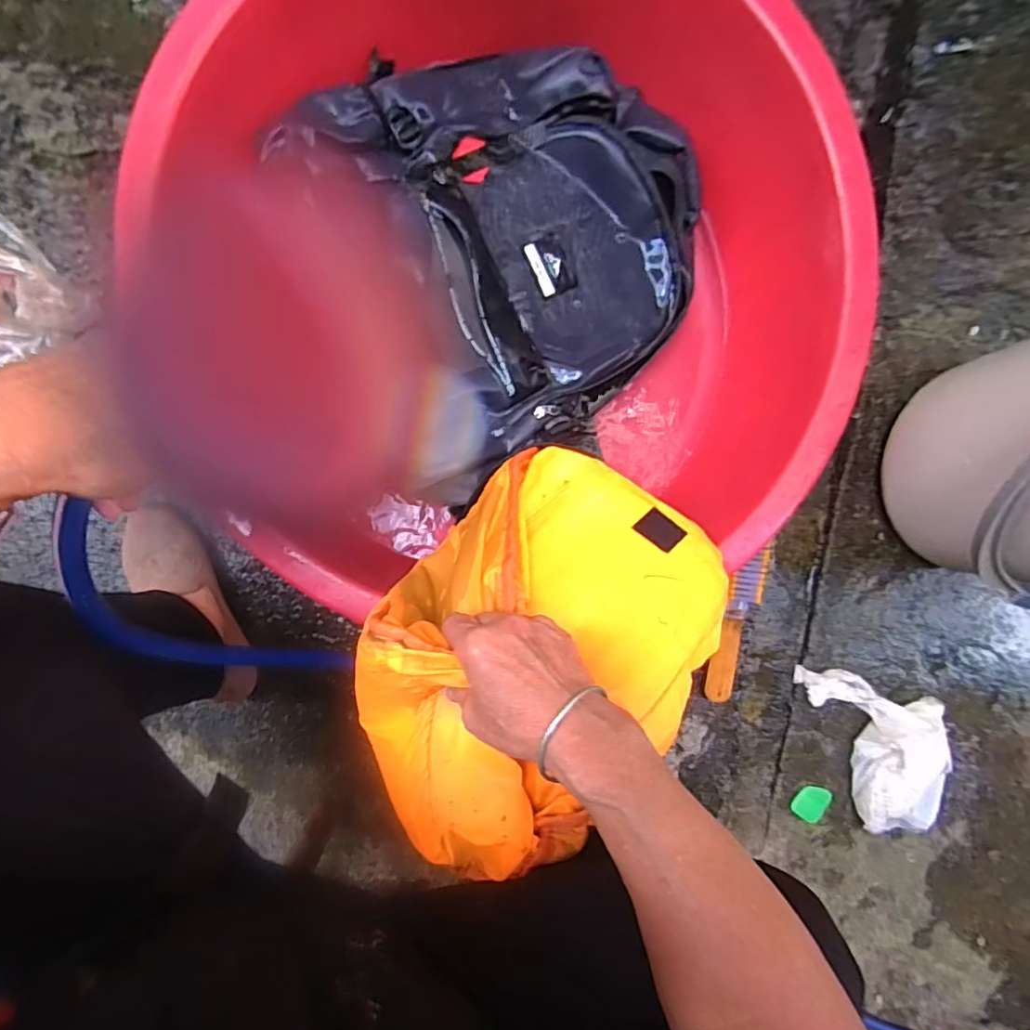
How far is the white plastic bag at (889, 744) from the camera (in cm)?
73.4
